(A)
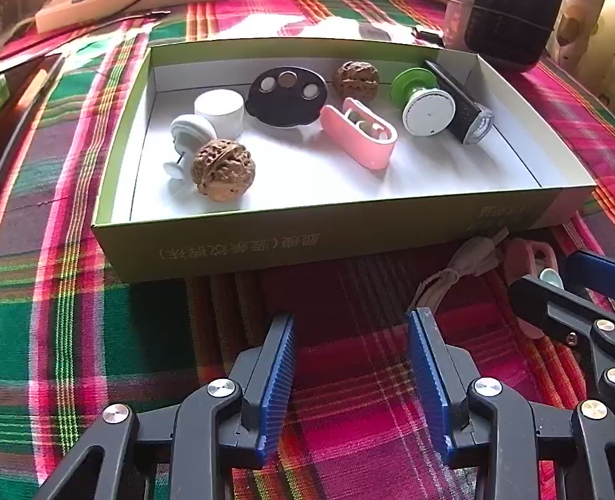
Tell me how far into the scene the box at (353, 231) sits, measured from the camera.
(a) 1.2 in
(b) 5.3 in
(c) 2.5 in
(b)
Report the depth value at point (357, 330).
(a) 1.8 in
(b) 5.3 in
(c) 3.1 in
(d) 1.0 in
(b)
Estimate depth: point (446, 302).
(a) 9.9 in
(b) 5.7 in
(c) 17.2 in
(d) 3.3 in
(b)
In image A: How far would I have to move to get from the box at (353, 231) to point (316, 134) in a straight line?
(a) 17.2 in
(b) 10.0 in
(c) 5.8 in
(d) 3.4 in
(d)
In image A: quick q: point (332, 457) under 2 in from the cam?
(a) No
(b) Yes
(a)
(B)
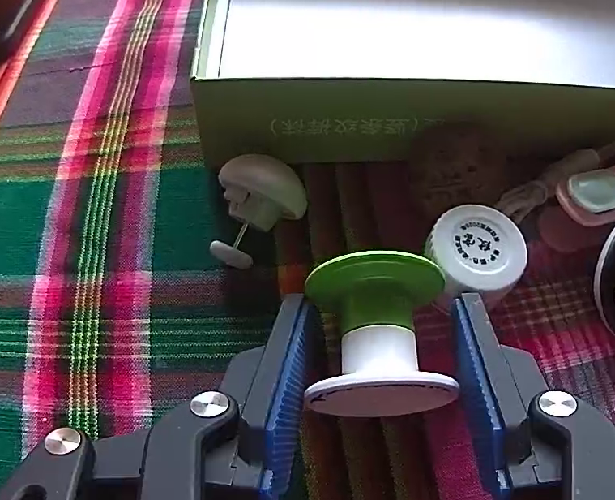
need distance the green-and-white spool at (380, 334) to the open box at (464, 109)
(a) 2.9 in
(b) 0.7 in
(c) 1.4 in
(a)
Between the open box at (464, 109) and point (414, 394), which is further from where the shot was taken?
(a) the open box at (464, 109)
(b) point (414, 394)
(a)
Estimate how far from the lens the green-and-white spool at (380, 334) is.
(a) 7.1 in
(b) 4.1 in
(b)
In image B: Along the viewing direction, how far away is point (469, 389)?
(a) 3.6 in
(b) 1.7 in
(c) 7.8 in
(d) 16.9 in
(a)
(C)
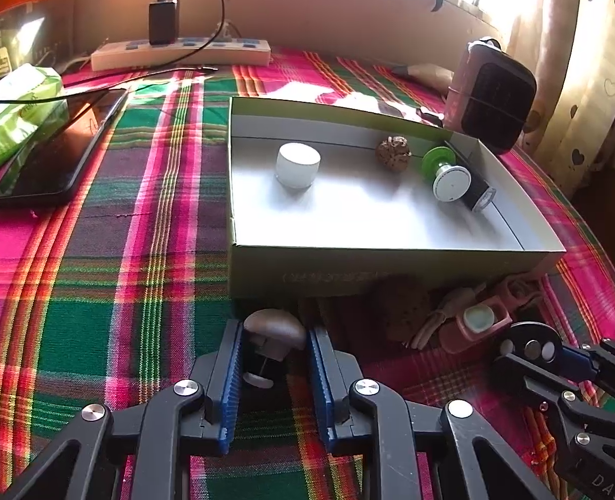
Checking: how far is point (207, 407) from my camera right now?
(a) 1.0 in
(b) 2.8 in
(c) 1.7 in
(b)
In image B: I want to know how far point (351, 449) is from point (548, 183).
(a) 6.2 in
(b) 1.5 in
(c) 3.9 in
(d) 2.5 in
(c)
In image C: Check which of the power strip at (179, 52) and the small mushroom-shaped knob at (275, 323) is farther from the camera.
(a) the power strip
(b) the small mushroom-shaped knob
(a)
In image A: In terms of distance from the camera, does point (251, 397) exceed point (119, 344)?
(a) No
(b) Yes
(a)
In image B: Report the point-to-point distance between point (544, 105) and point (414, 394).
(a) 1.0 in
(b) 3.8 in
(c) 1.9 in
(b)
